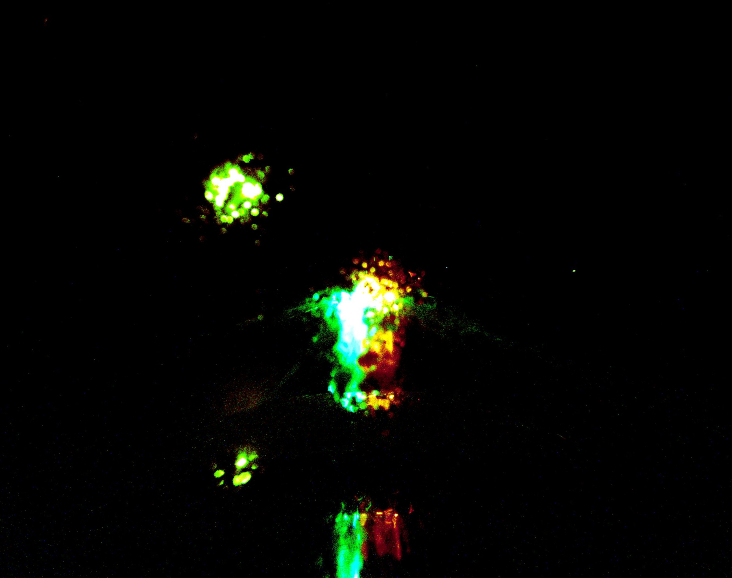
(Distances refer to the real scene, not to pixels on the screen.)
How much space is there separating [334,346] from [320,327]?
11.6 feet

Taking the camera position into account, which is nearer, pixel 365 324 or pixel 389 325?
pixel 389 325

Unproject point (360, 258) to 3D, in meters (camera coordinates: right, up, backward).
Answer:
(-2.81, 7.62, -74.62)

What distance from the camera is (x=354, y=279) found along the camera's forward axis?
73.5m

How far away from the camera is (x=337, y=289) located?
74.2 m

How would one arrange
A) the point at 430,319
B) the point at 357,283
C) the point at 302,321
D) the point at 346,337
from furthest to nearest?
the point at 357,283 > the point at 302,321 > the point at 430,319 > the point at 346,337

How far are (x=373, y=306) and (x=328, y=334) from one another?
454 cm

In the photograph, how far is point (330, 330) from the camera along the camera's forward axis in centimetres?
987

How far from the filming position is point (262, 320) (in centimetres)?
1460

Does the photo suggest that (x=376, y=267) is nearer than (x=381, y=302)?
No

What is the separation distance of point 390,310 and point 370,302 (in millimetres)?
1049

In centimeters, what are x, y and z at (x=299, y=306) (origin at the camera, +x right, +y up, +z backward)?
(-619, -167, -2370)

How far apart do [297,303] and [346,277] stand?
3785 cm

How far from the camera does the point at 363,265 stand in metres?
74.4

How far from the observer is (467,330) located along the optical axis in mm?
8818

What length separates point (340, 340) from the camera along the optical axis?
7968 mm

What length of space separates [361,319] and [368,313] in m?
0.61

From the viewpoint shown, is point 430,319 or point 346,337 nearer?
point 346,337

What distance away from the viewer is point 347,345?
23.8 feet

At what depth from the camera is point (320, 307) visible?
2352 centimetres

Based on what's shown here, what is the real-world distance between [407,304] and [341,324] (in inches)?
421

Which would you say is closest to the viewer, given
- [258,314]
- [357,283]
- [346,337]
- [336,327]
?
[346,337]

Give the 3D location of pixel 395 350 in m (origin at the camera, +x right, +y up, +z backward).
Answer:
(0.59, -1.50, -6.55)
